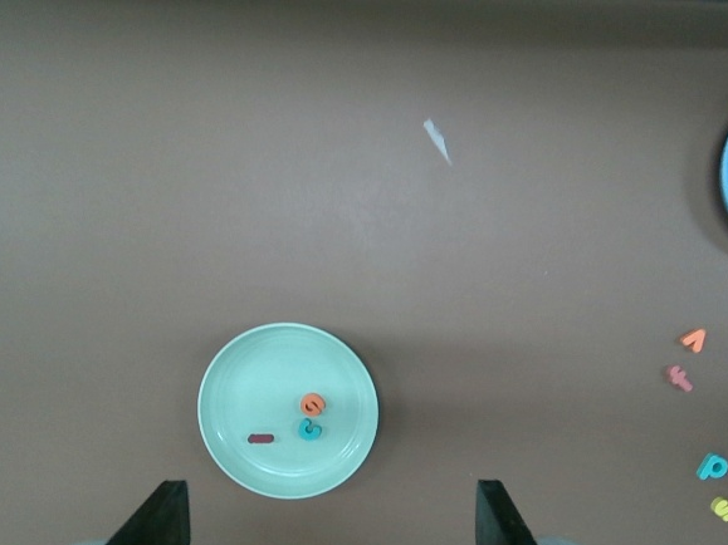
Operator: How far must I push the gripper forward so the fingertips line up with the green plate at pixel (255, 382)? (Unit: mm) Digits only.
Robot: 380
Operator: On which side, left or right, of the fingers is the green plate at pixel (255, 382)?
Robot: left
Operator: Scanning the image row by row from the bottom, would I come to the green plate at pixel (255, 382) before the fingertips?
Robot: no
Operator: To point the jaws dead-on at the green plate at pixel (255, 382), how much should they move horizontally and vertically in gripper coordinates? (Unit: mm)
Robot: 113 left, 57 down
